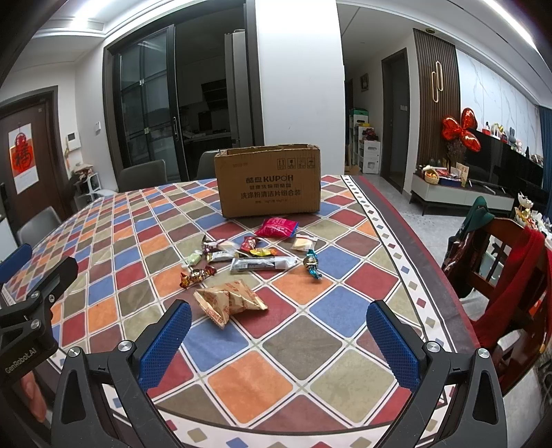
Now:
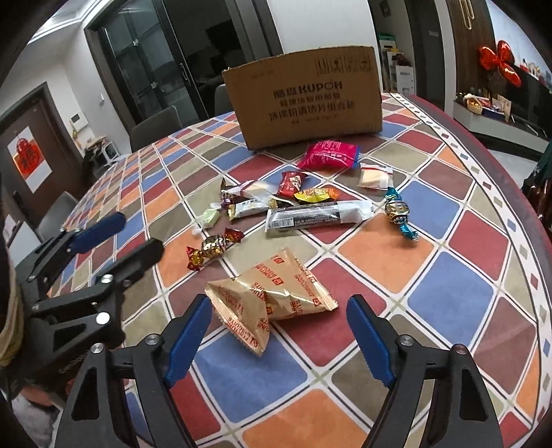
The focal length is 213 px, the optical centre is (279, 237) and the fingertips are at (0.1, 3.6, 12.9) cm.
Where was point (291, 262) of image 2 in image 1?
[243, 285]
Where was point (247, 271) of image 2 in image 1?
[219, 285]
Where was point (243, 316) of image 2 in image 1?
[215, 306]
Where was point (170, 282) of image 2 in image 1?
[164, 294]
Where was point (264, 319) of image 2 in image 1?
[227, 306]
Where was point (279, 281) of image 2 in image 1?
[236, 290]
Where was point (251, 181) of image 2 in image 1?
[223, 239]
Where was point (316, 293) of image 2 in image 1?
[256, 301]
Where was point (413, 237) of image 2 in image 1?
[318, 277]
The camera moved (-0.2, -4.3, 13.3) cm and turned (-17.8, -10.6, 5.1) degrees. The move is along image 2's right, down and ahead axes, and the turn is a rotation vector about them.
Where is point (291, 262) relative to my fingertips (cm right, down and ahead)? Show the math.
In image 1: (243, 285)
Lens distortion: small
Corrected for the turn = (243, 285) rotated by (17.8, 10.6, -5.1) degrees = (285, 219)
Parallax in y = 219 - 262 = -43 px
Pixels from centre = 219 - 237 = -18 px
Depth = (focal length * move down - pixels from centre * move ahead) / parallax = (213 * (-4.3) - (-18) * 13.3) / (-43) = (-915.9 - (-239.4)) / (-43) = -676.5 / (-43) = 15.7 cm
Right of the camera = (x - centre x) * depth / focal length = (291 - 279) * 15.7 / 213 = 0.9 cm
Down from the camera = (y - centre y) * depth / focal length = (262 - 237) * 15.7 / 213 = 1.8 cm
Offset = (right, down, depth) - fingertips = (0.9, 1.8, 15.7) - (0.1, 3.6, 12.9) = (0.8, -1.8, 2.8) cm
Would closing now pinch that exact spot? no
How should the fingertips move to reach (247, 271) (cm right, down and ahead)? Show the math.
In image 1: (219, 285)
Lens distortion: small
Corrected for the turn = (219, 285) rotated by (17.8, 10.6, -5.1) degrees = (262, 221)
Parallax in y = 221 - 271 = -50 px
Pixels from centre = 221 - 237 = -16 px
Depth = (focal length * move down - pixels from centre * move ahead) / parallax = (213 * (-4.3) - (-16) * 13.3) / (-50) = (-915.9 - (-212.8)) / (-50) = -703.1 / (-50) = 14.1 cm
Right of the camera = (x - centre x) * depth / focal length = (247 - 279) * 14.1 / 213 = -2.1 cm
Down from the camera = (y - centre y) * depth / focal length = (271 - 237) * 14.1 / 213 = 2.3 cm
Offset = (right, down, depth) - fingertips = (-2.1, 2.3, 14.1) - (0.1, 3.6, 12.9) = (-2.2, -1.3, 1.2) cm
Would closing now pinch that exact spot? maybe
